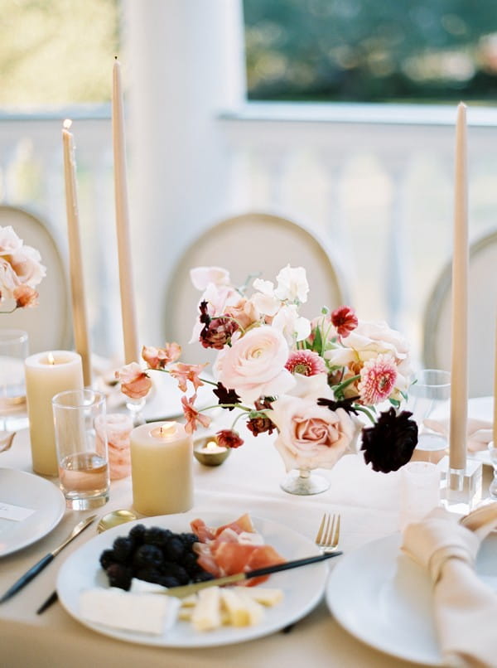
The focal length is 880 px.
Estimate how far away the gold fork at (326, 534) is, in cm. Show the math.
Opposite edges: (332, 512), (325, 552)
Real size: about 4.8 cm
Apparent size = sqrt((332 - 325)^2 + (552 - 512)^2) = 41 px
Distance from the camera = focal length * real size / apparent size = 880 * 4.8 / 41 = 103.0 cm
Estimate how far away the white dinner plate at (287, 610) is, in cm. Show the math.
Opposite edges: (63, 609), (327, 563)
Real size: about 27.9 cm
Apparent size = sqrt((327 - 63)^2 + (609 - 563)^2) = 268 px
Distance from the camera = focal length * real size / apparent size = 880 * 27.9 / 268 = 91.6 cm
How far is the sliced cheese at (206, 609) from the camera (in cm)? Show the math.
Opposite edges: (207, 588), (207, 631)
Real size: about 4.1 cm
Apparent size = 631 - 588 = 43 px
Distance from the camera = focal length * real size / apparent size = 880 * 4.1 / 43 = 83.9 cm
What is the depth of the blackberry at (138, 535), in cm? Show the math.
Opposite edges: (137, 524), (137, 547)
Real size: about 2.4 cm
Apparent size = 547 - 524 = 23 px
Distance from the camera = focal length * real size / apparent size = 880 * 2.4 / 23 = 91.8 cm
